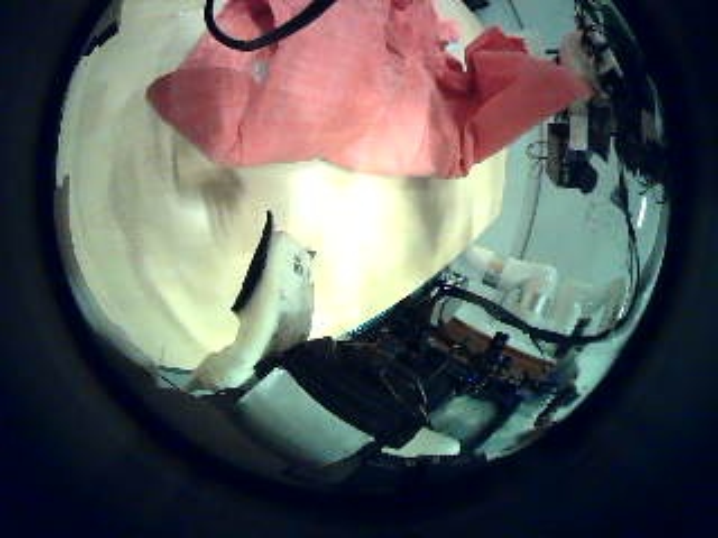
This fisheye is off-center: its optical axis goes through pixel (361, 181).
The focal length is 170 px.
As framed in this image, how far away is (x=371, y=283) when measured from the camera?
21.7 cm

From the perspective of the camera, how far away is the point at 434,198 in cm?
27.0

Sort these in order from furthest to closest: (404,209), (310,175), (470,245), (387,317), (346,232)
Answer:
(470,245), (387,317), (404,209), (346,232), (310,175)

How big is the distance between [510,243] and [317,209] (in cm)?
136.9

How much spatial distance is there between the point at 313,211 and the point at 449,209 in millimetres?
267

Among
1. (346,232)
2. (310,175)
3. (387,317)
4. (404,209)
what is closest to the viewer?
(310,175)

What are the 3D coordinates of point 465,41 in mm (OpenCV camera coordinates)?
(260, -352, 299)

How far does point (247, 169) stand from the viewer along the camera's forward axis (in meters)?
0.12

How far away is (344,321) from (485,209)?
0.51m

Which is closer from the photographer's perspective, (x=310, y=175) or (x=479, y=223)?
(x=310, y=175)

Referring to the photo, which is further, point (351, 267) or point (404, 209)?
point (404, 209)

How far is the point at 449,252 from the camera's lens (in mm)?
346

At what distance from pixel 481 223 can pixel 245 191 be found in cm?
58.6

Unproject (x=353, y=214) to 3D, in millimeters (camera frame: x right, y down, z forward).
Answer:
(-9, 36, 185)

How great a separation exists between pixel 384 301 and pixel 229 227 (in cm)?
25.2

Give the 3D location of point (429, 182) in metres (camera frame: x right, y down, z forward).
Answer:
(0.106, 0.002, 0.255)

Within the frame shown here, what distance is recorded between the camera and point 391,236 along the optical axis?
0.22 metres

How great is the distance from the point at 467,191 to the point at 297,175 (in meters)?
0.36

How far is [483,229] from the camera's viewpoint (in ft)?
1.59

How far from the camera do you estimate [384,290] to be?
23.7cm

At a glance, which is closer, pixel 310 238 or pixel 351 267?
pixel 310 238

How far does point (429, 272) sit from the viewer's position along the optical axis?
0.31m

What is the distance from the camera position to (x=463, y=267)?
397 millimetres
